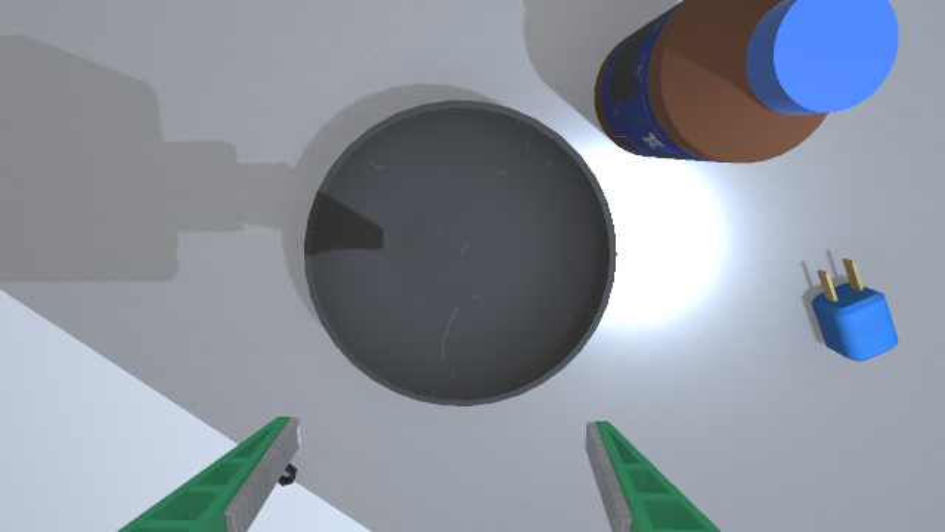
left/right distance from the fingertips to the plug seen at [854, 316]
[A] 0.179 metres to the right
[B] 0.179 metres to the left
[A]
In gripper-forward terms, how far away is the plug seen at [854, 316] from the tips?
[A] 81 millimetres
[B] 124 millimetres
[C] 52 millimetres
[B]
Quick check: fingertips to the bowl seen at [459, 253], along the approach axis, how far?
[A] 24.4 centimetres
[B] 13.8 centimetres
[B]
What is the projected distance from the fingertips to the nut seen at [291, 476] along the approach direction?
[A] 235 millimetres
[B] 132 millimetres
[B]
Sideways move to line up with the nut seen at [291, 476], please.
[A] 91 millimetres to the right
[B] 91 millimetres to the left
[B]
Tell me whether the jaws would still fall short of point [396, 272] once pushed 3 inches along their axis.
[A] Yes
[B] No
[A]
